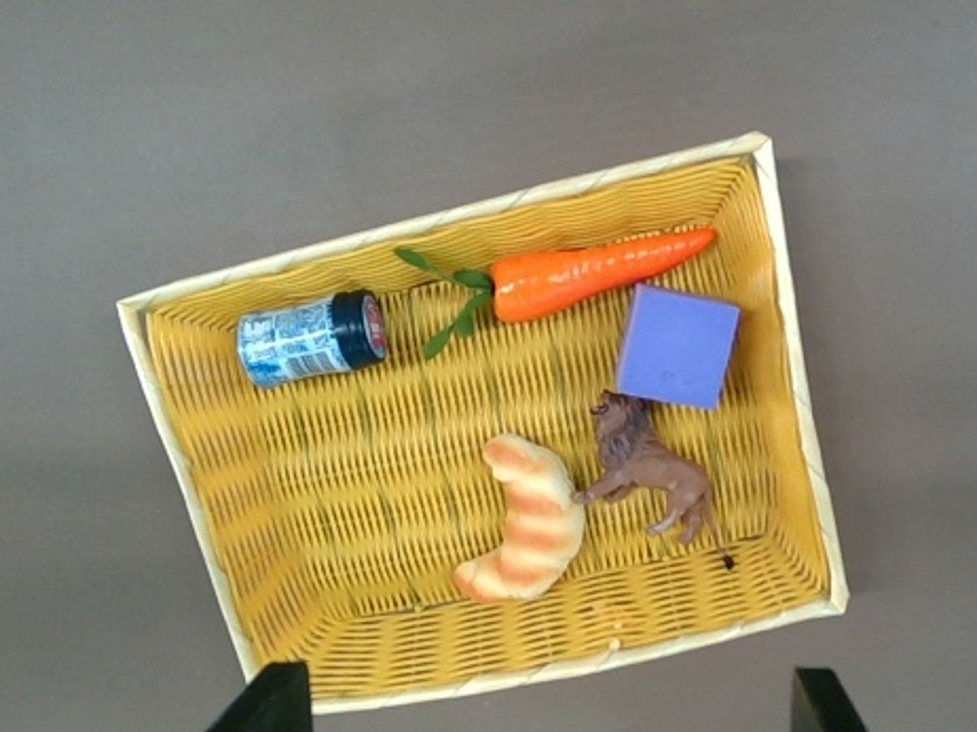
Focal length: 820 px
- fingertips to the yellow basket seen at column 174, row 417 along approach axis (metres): 0.336
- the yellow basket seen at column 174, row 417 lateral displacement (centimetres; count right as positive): -25.3
